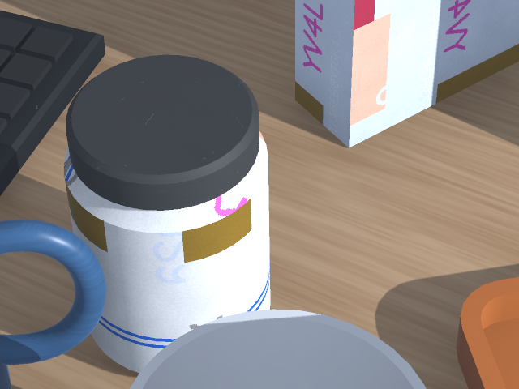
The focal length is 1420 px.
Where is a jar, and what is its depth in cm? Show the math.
Pixel: (169, 199)
Endpoints: (72, 226), (268, 193)
Span in pixels = √((268 - 72)² + (226 - 193)²) = 199 px
True span ≈ 6.4 cm
Depth = focal length · true span / span in pixels = 1420 · 6.4 / 199 = 45.7 cm
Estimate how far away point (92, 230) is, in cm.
44.1
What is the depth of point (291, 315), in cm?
38.0
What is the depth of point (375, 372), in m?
0.38
